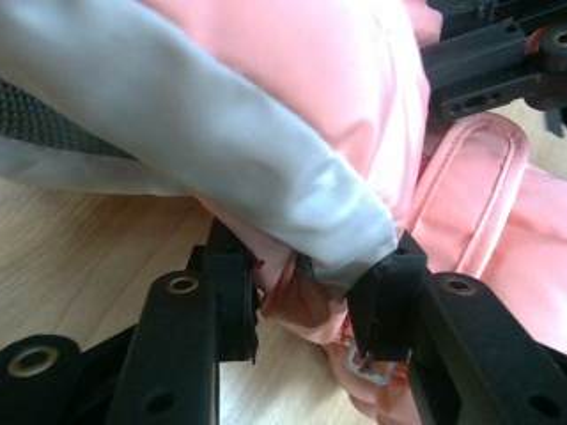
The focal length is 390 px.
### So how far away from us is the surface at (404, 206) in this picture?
I'd estimate 7.8 centimetres.

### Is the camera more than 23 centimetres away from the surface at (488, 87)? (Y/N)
N

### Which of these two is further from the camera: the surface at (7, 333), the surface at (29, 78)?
The surface at (7, 333) is farther.

